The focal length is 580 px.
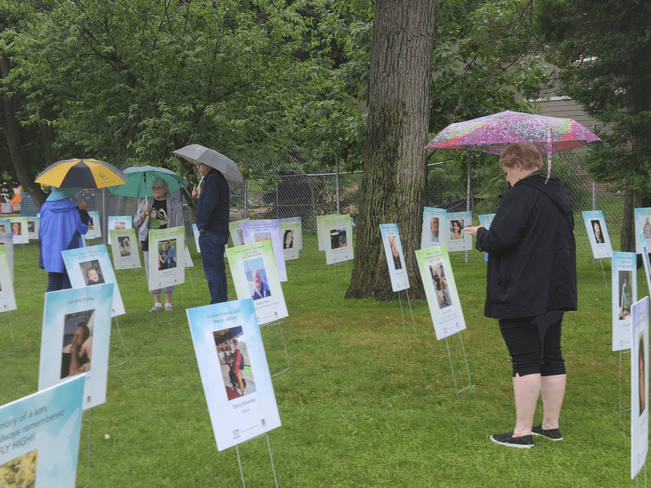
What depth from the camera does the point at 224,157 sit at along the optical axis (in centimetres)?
724

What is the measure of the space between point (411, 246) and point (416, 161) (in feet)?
4.20

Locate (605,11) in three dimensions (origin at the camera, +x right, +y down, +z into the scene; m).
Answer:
(5.27, -4.37, 10.91)

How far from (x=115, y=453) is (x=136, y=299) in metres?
6.11

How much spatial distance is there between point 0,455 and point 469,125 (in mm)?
6638

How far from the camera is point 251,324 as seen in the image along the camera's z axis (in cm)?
307

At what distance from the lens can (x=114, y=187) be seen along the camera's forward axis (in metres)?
9.88

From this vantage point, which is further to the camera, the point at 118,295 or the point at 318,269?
the point at 318,269

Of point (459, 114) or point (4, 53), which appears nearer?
point (459, 114)

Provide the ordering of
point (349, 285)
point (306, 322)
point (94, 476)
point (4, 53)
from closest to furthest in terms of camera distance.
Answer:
point (94, 476)
point (306, 322)
point (349, 285)
point (4, 53)

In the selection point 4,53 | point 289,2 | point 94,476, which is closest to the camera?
point 94,476

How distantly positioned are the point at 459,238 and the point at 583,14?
201 inches

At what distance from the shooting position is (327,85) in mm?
17672

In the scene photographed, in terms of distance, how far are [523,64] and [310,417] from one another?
45.2 feet

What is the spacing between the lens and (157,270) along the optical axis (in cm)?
728

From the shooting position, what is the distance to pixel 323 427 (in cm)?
419

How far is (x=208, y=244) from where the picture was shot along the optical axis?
7.07 m

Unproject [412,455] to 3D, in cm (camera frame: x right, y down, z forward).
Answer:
(56, 136, 373)

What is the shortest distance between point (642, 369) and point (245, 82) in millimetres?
13661

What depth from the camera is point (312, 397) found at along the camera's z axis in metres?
4.85

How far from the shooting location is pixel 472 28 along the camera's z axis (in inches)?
594

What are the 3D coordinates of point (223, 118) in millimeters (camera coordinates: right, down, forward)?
(-2311, -2849, 13135)

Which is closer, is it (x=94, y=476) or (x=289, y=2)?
(x=94, y=476)
